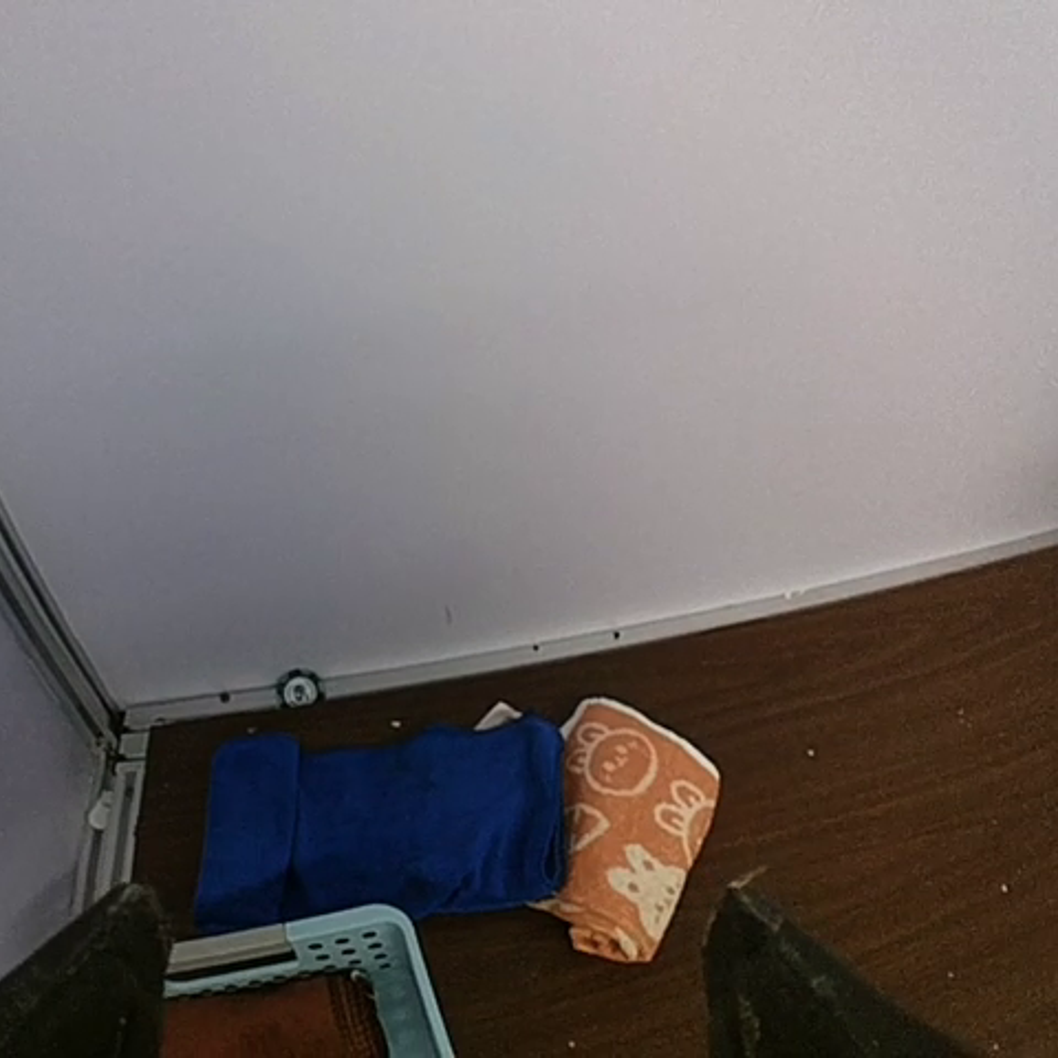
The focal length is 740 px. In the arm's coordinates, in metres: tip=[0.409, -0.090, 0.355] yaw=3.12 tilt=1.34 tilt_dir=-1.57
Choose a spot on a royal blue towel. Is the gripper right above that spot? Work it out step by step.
Royal blue towel: at (441, 821)
Spot straight below the gripper: below the picture
Gap right in the picture ≈ -0.026 m
Gap up in the picture ≈ 0.203 m
Picture right, in the arm's axes = (cos(yaw), sin(yaw)) = (cos(3.12), sin(3.12)) = (-1.000, 0.022)
Picture up, in the arm's axes = (-sin(yaw), cos(yaw)) = (-0.022, -1.000)
Move = gap right · picture right + gap up · picture up = -0.026 · (-1.000, 0.022) + 0.203 · (-0.022, -1.000) = (0.022, -0.204) m
Goal = tip + move = (0.409, -0.090) + (0.022, -0.204) = (0.431, -0.294) m
Length of the move = √(0.022² + (-0.204)²) = 0.205 m
Lined up (within 0.02 m)? 0.205 ≥ 0.02, so no
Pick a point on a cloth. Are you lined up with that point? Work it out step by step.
Cloth: at (638, 787)
Spot straight below the gripper: below the picture
Gap right in the picture ≈ 0.097 m
Gap up in the picture ≈ 0.208 m
Picture right, in the arm's axes = (cos(yaw), sin(yaw)) = (cos(3.12), sin(3.12)) = (-1.000, 0.022)
Picture up, in the arm's axes = (-sin(yaw), cos(yaw)) = (-0.022, -1.000)
Move = gap right · picture right + gap up · picture up = 0.097 · (-1.000, 0.022) + 0.208 · (-0.022, -1.000) = (-0.102, -0.206) m
Goal = tip + move = (0.409, -0.090) + (-0.102, -0.206) = (0.307, -0.296) m
Length of the move = √((-0.102)² + (-0.206)²) = 0.230 m
Lined up (within 0.02 m)? 0.230 ≥ 0.02, so no
